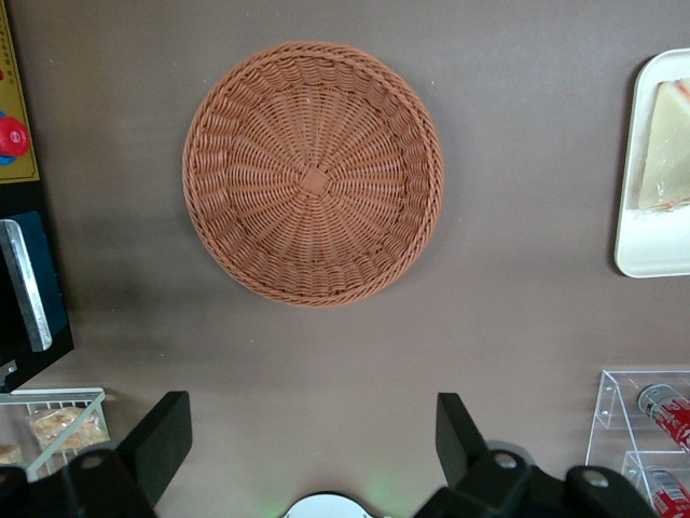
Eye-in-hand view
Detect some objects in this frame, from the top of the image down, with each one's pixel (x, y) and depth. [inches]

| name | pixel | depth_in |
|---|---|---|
| round wicker basket | [313, 173] | 19.7 |
| plastic wrapped bread | [665, 181] | 19.5 |
| white rectangular tray | [648, 244] | 20.6 |
| black toaster oven | [35, 329] | 18.1 |
| white wire basket | [51, 404] | 24.3 |
| plastic wrapped bread | [47, 425] | 23.5 |
| clear acrylic rack | [623, 439] | 24.3 |

